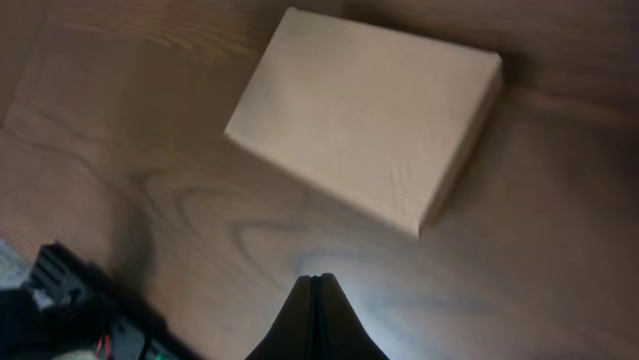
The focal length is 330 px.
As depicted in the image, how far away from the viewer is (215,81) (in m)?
0.472

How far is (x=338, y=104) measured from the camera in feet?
0.869

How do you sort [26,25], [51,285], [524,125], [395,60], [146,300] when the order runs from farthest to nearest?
[26,25] → [51,285] → [146,300] → [524,125] → [395,60]

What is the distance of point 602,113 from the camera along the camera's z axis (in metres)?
0.276

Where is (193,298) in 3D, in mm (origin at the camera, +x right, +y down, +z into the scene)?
(-160, 155, 419)

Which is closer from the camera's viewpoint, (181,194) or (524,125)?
(524,125)

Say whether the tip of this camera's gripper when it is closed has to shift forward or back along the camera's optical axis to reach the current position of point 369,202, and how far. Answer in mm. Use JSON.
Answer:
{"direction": "forward", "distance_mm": 144}

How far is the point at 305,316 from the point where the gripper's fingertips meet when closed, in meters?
0.027

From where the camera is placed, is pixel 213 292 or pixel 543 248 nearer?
pixel 543 248

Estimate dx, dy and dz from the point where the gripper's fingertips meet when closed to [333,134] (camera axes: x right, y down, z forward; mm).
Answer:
(14, -70, 166)

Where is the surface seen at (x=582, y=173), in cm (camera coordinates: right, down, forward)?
(22.8, -0.4, 27.5)

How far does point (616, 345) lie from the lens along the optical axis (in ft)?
0.811

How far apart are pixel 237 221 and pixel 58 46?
24.48 inches

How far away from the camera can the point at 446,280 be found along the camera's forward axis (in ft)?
0.993

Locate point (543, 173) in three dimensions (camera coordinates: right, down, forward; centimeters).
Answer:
(20.2, -0.4, 28.6)

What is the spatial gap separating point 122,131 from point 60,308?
277mm

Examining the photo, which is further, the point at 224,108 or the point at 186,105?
the point at 186,105

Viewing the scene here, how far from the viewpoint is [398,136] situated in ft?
0.788

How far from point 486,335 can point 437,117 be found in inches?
7.80

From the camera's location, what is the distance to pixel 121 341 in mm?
421

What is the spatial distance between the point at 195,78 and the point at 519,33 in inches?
16.64

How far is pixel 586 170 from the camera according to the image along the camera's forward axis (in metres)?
0.274

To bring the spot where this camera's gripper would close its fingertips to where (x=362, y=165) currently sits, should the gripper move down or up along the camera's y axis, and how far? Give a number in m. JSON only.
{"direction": "up", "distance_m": 0.045}

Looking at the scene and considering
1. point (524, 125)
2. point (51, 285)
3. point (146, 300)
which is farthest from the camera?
point (51, 285)

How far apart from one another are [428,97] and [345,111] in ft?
0.209

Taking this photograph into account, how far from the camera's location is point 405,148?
0.236 m

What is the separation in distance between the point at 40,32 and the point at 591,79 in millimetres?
1003
